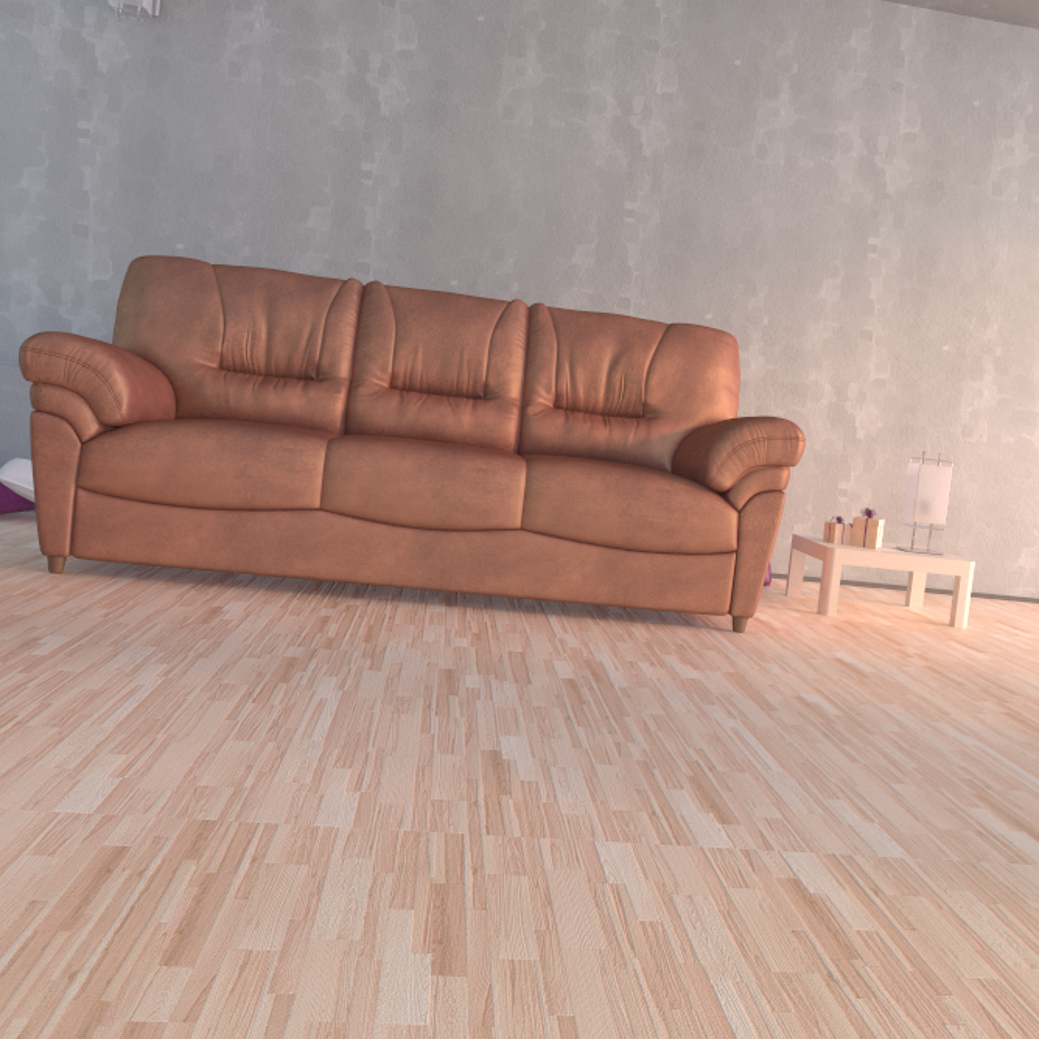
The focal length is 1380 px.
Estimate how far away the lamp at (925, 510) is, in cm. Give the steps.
Edges: (926, 456), (914, 550)
Real size ≈ 34.9 cm
Apparent size = √((926 − 914)² + (550 − 456)²) = 95 px
Depth = focal length × real size ÷ apparent size = 1380 × 34.9 ÷ 95 = 507.0 cm
